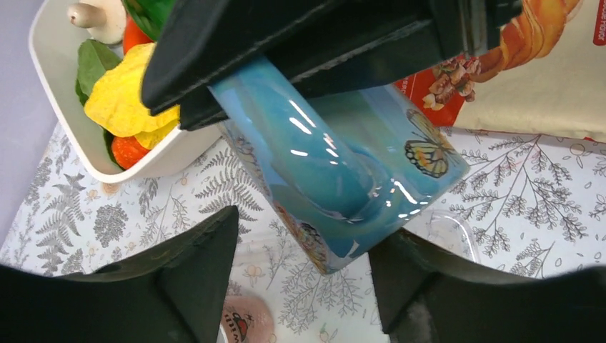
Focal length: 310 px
How far from the camera would you say the mug at (336, 164) is, in inches? Digits only.
2.9
Of the spot at (489, 40) and the tabletop at (514, 186), which sits deeper in the scene?
tabletop at (514, 186)
how far behind the spot at (401, 162), depth-wise, is the spot at (481, 226), in inches? Digits only.
6.1
checking depth order, the spot at (88, 156) or the spot at (457, 41) nearer the camera?
spot at (457, 41)
